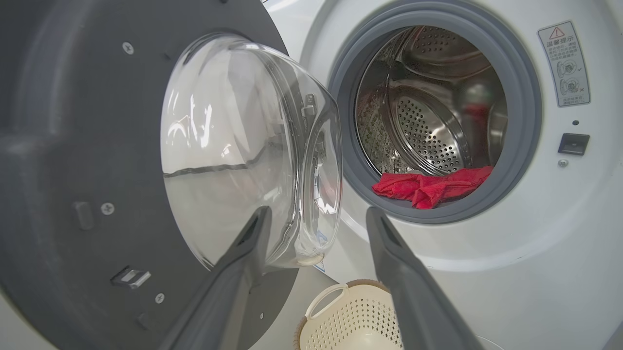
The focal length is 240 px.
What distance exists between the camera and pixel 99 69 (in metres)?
0.13

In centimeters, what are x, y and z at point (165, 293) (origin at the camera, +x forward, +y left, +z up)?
(17.0, 10.6, -8.7)

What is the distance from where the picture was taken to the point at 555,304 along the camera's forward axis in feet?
0.90

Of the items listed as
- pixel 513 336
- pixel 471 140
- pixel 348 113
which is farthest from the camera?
pixel 471 140

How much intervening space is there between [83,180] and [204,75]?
121 mm

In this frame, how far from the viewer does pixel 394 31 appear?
0.34 meters

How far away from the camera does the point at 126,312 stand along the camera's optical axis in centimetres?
14.4

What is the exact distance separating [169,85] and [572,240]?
0.42m

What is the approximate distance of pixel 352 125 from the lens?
20.22 inches

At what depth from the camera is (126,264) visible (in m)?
0.14

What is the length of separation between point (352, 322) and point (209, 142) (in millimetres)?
500

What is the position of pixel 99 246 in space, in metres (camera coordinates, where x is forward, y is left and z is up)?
(0.131, 0.120, -0.041)

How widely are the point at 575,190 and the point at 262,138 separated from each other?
33.2cm

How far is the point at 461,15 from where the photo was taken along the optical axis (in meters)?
0.26

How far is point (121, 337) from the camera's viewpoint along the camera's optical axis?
141 mm

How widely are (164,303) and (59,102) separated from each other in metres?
0.14

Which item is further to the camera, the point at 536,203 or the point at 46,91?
the point at 536,203

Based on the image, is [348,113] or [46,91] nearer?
[46,91]

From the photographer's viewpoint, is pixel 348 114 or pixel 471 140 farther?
pixel 471 140

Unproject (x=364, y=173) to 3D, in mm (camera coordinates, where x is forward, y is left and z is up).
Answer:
(496, -114, 2)

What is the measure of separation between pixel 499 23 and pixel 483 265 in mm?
312

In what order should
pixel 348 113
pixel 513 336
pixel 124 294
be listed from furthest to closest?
1. pixel 348 113
2. pixel 513 336
3. pixel 124 294

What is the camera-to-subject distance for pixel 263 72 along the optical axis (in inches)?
9.03
